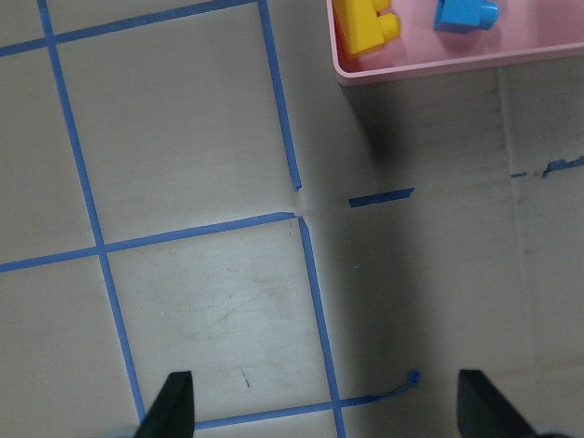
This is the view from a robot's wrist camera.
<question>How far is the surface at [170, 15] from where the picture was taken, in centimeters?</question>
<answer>47.4 cm.</answer>
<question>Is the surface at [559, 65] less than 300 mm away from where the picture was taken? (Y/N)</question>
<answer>N.</answer>
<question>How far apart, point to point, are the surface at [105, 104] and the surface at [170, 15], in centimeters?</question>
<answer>12.2 cm.</answer>
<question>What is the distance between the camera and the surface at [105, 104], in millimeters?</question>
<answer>489 mm.</answer>
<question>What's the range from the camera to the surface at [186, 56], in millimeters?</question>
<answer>479 mm.</answer>
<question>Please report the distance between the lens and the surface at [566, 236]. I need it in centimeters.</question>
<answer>48.7 cm.</answer>
